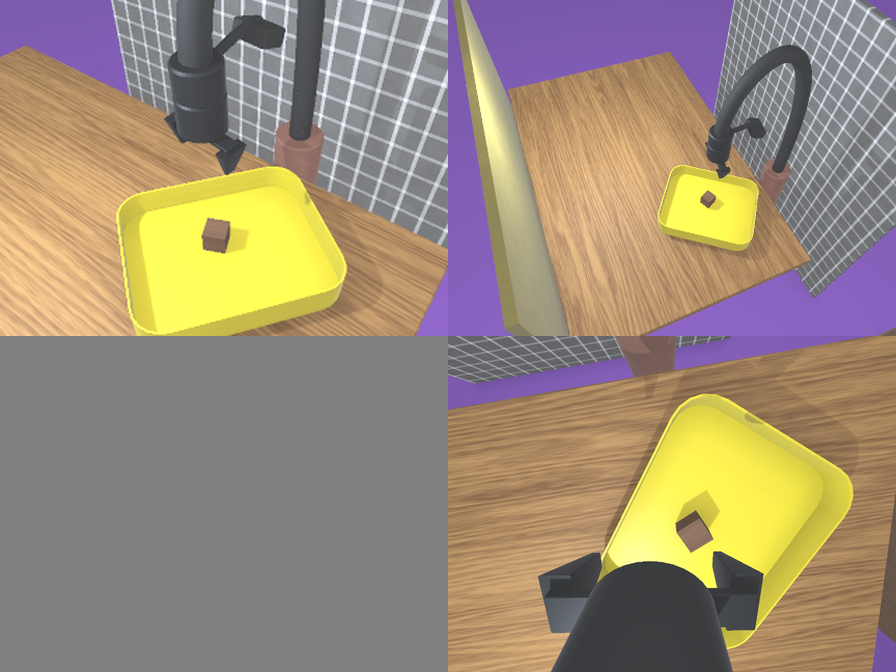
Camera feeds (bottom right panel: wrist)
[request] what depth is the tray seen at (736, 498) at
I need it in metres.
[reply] 0.286 metres
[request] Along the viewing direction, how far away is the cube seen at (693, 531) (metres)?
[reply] 0.261 metres
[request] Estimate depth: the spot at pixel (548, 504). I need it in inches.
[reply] 11.3 inches
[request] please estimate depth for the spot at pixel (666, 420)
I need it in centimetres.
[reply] 26.1 centimetres
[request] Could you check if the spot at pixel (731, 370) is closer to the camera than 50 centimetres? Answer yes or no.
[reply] yes
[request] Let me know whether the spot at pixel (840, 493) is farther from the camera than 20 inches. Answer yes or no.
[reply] no
